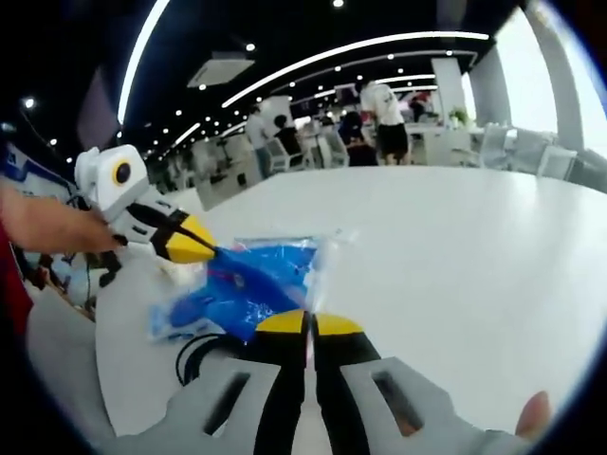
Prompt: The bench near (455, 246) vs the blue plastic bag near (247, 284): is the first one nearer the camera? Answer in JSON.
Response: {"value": false}

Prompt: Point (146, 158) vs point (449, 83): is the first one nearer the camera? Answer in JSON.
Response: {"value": false}

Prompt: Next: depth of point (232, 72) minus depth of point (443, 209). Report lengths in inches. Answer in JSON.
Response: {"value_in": 88.1}

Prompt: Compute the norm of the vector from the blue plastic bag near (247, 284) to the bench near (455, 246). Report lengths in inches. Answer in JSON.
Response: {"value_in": 13.1}

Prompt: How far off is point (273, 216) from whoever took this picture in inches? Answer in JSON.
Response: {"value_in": 23.9}

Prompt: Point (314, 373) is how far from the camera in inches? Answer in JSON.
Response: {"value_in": 6.8}

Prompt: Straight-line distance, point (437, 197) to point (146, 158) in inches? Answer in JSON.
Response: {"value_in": 241.4}

